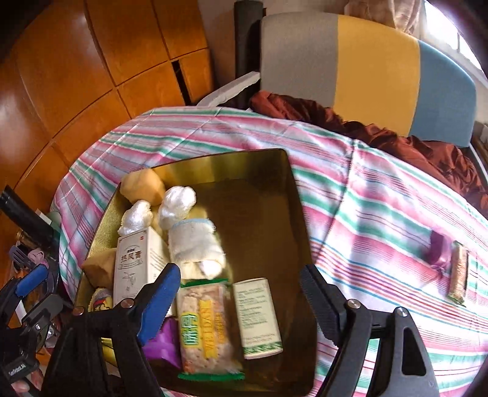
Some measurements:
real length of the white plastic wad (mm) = 69
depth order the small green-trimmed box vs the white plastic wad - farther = white plastic wad
